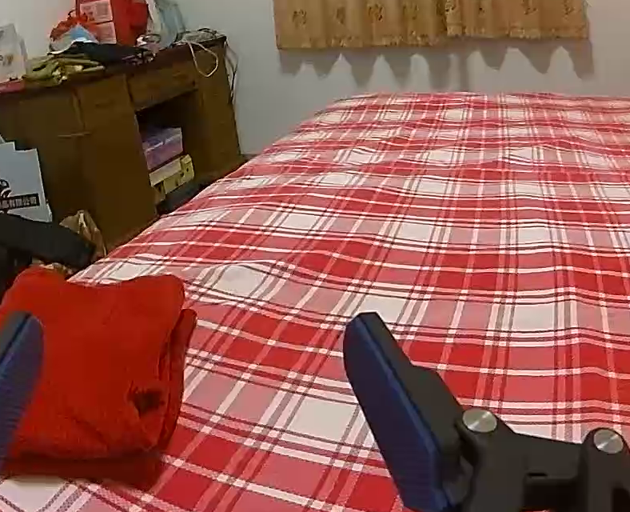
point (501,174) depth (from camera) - 80.9 cm.
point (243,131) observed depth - 257.1 cm.
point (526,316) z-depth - 47.6 cm.
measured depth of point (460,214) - 69.5 cm.
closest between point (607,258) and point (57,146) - Point (607,258).
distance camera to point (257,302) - 54.0 cm.
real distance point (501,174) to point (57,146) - 153.2 cm.
